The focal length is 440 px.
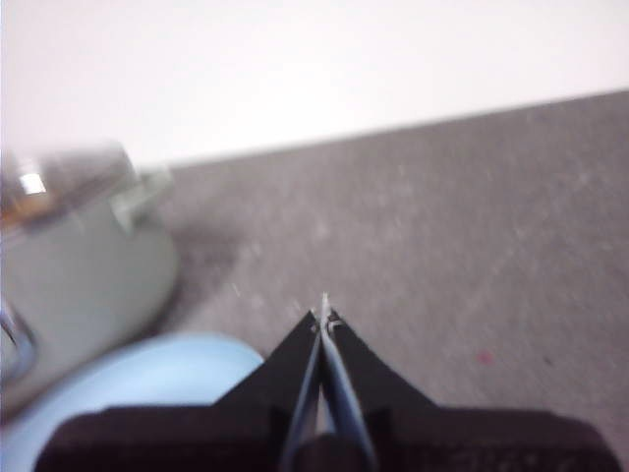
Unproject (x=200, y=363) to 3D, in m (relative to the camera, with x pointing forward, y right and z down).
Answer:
(0.333, -0.092, 0.096)

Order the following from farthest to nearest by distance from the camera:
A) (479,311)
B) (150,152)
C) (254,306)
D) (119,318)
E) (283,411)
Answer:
(150,152), (254,306), (119,318), (479,311), (283,411)

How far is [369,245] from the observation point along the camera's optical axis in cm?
44.5

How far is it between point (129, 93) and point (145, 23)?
0.445ft

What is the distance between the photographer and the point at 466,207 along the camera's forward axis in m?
0.464

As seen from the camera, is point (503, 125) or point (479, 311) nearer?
point (479, 311)

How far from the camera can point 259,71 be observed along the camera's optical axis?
0.752 metres

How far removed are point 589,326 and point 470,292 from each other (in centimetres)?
8.2

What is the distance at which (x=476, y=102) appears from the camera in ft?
2.299

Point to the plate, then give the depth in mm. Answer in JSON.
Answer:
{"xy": [148, 384], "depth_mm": 329}

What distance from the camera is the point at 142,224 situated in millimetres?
371

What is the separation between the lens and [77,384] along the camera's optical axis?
0.325 meters

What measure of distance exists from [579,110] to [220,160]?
602mm

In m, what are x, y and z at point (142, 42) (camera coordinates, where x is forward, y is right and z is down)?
(0.769, -0.311, -0.331)

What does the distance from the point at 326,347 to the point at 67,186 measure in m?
0.456

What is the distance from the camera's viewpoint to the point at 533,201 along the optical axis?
44.3 cm

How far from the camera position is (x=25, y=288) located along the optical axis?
0.303 meters

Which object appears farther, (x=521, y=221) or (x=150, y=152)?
(x=150, y=152)
